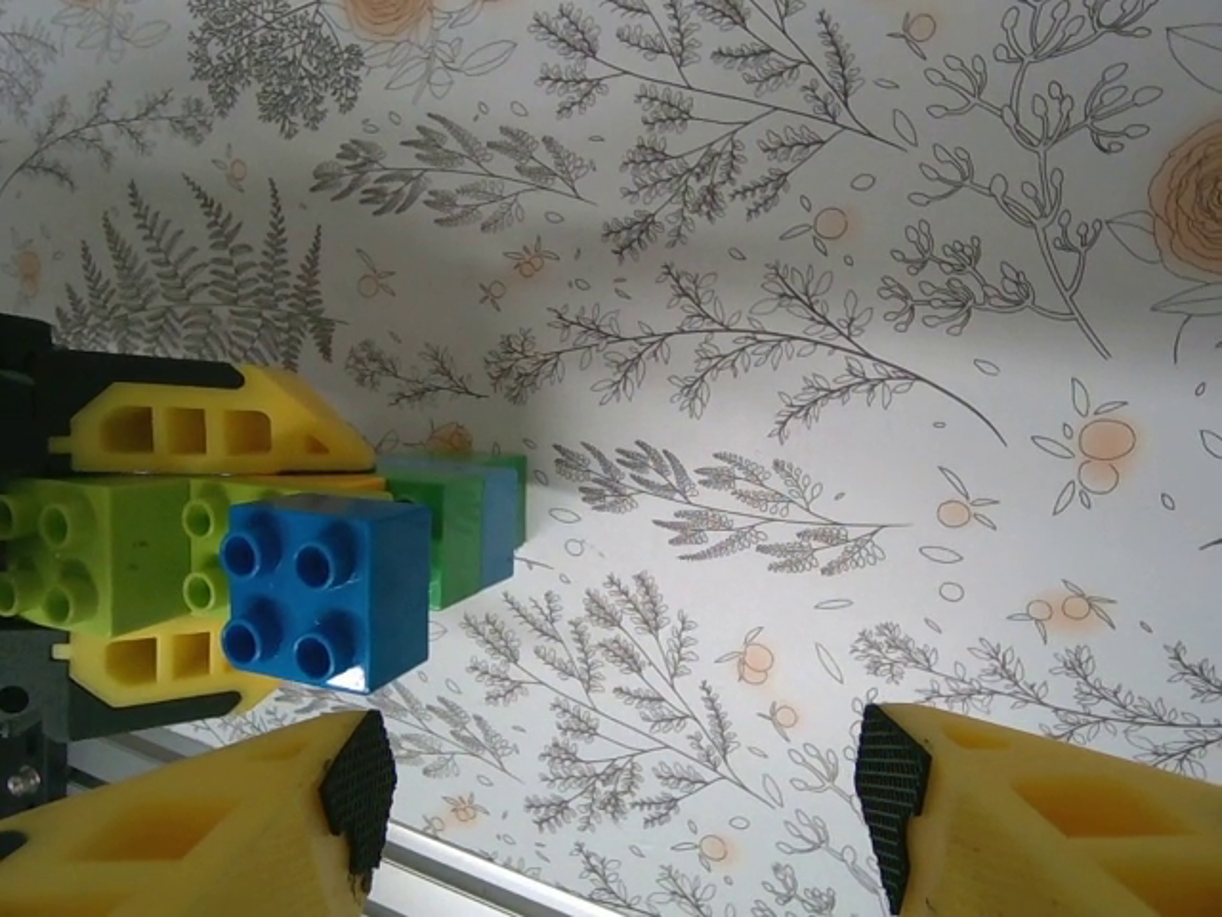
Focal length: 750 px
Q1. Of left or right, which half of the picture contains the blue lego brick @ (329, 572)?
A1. Left.

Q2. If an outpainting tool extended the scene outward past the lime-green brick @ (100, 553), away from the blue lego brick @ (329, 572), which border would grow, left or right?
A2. Left.

